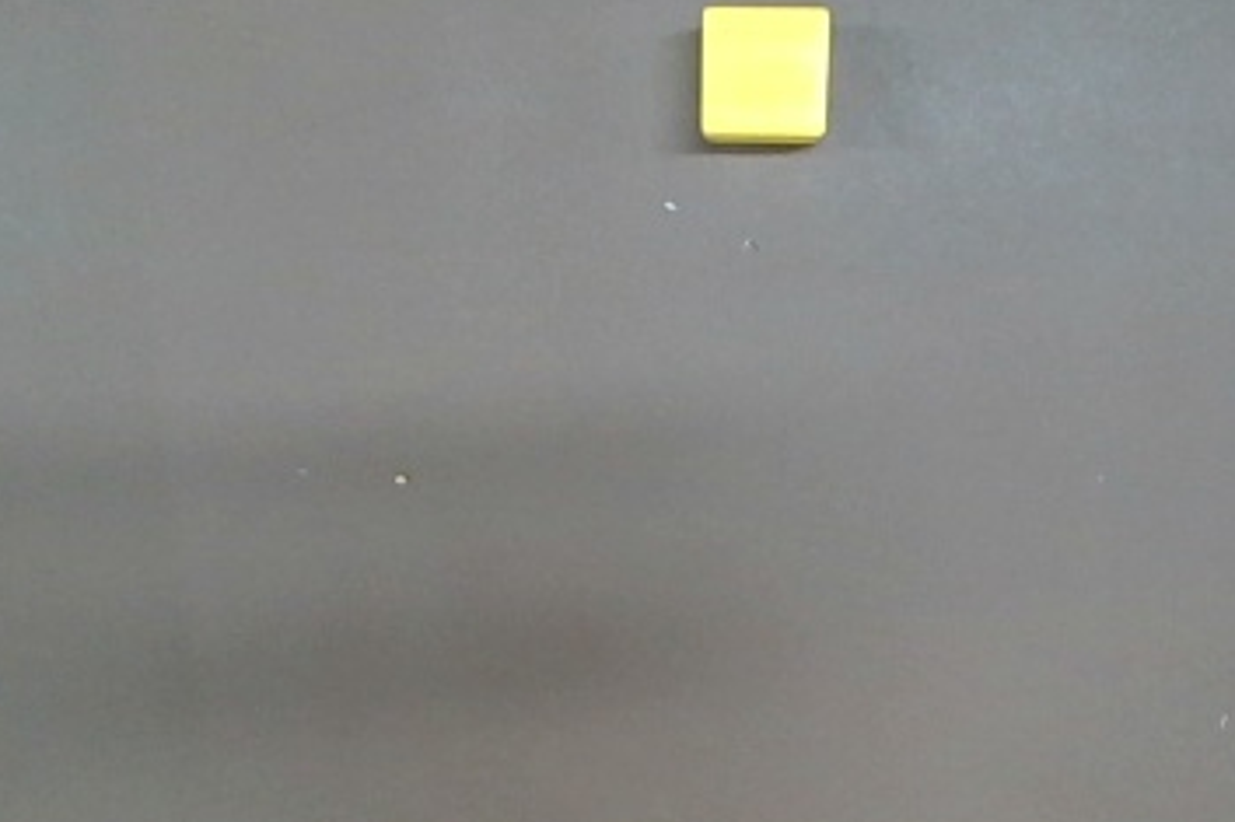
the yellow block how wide 4.9 centimeters
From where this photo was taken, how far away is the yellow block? 52.8 centimeters
